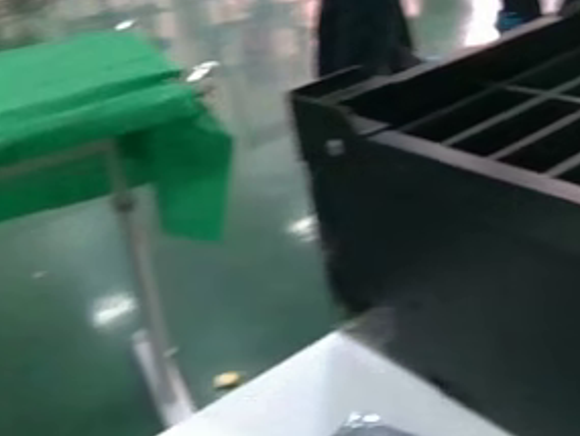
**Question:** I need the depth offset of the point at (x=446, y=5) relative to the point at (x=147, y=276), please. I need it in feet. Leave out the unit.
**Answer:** 9

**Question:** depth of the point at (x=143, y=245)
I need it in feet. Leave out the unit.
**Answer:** 5

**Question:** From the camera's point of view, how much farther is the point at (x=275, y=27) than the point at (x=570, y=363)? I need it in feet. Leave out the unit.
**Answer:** 13

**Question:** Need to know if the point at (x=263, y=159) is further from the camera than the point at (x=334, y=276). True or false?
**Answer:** True.

